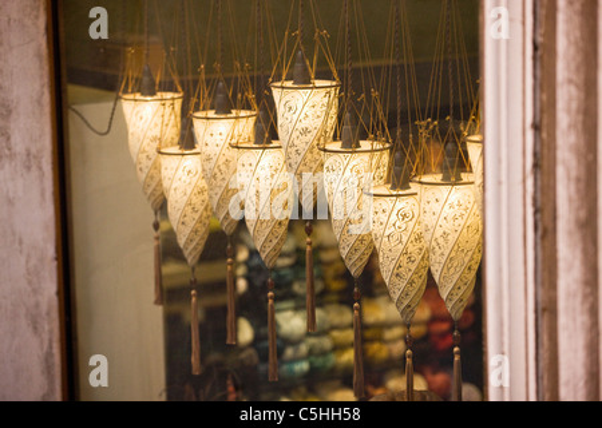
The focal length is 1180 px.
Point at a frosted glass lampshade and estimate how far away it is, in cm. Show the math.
Position in the image: (452, 237)
Edge pixels: (439, 175), (459, 317)
Size in pixels = sqrt((459 - 439)^2 + (317 - 175)^2) = 143 px
Real size ≈ 35.2 cm
Distance = focal length * real size / size in pixels = 1180 * 35.2 / 143 = 290.5 cm
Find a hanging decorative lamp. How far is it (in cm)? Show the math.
Position in the image: (265, 209)
Edge pixels: (262, 110), (276, 380)
Size in pixels = sqrt((276 - 262)^2 + (380 - 110)^2) = 270 px
Real size ≈ 70.4 cm
Distance = focal length * real size / size in pixels = 1180 * 70.4 / 270 = 307.7 cm
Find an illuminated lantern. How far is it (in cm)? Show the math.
Position in the image: (222, 175)
Edge pixels: (220, 82), (230, 344)
Size in pixels = sqrt((230 - 220)^2 + (344 - 82)^2) = 262 px
Real size ≈ 69.0 cm
Distance = focal length * real size / size in pixels = 1180 * 69.0 / 262 = 310.8 cm
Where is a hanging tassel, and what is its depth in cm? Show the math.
Position in the image: (357, 347)
Edge pixels: (356, 280), (359, 399)
Size in pixels = sqrt((359 - 356)^2 + (399 - 280)^2) = 119 px
Real size ≈ 30.4 cm
Distance = focal length * real size / size in pixels = 1180 * 30.4 / 119 = 301.4 cm
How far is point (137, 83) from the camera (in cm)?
315.9
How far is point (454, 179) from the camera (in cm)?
289.5
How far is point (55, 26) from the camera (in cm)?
315.6
